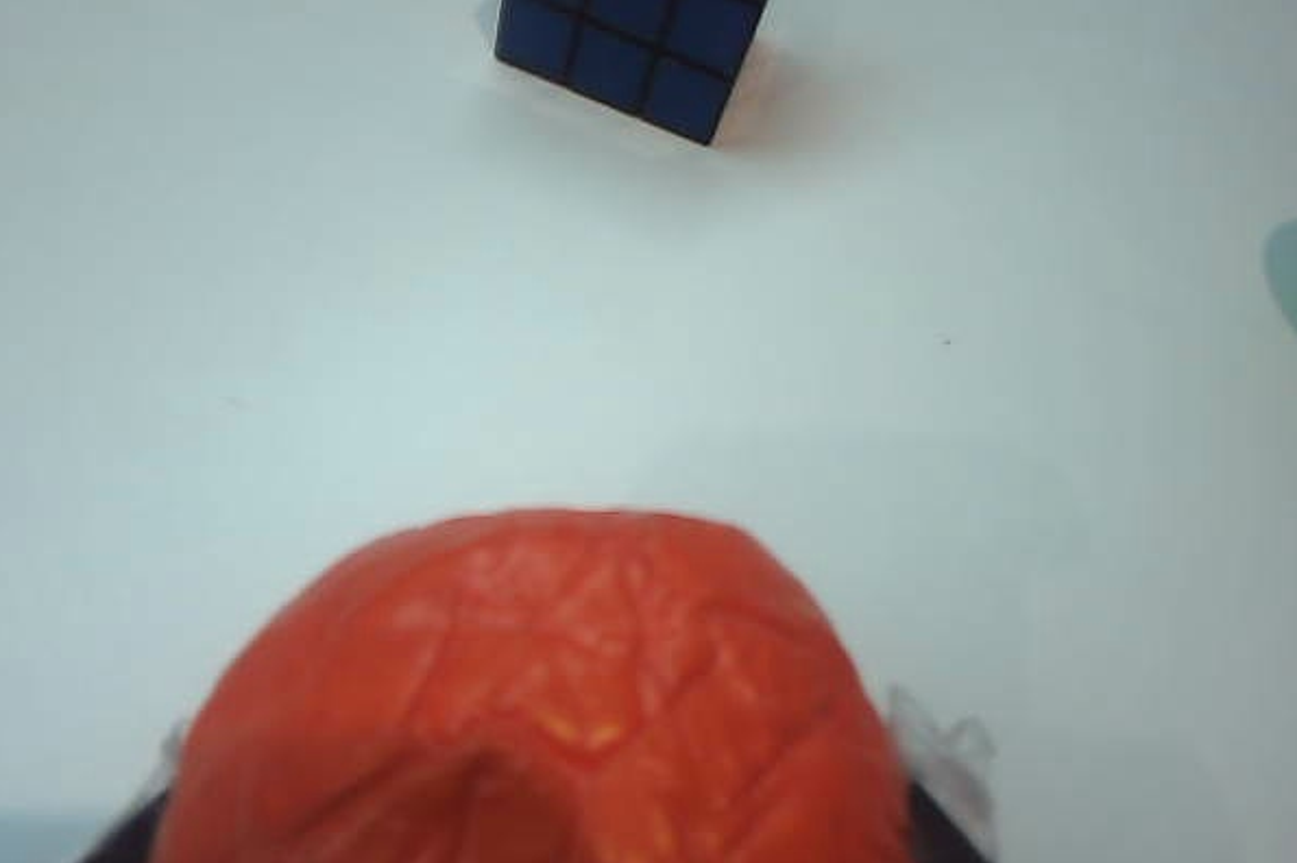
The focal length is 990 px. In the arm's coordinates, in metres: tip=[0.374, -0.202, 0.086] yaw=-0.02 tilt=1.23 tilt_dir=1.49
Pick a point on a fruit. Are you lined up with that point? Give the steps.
Fruit: at (535, 654)
Going straight down, the gripper lands at: (540, 812)
Error right in the picture: about -0.004 m
Error up in the picture: about 0.005 m
Picture right, in the arm's axes = (cos(yaw), sin(yaw)) = (cos(-0.02), sin(-0.02)) = (1.000, -0.020)
Picture up, in the arm's axes = (-sin(yaw), cos(yaw)) = (0.020, 1.000)
Move = error right * picture right + error up * picture up = -0.004 * (1.000, -0.020) + 0.005 * (0.020, 1.000) = (-0.004, 0.005) m
Goal = tip + move = (0.374, -0.202) + (-0.004, 0.005) = (0.370, -0.197) m
Distance to move = sqrt((-0.004)^2 + 0.005^2) = 0.006 m
Lined up (within 0.02 m)? 0.006 < 0.02, so yes
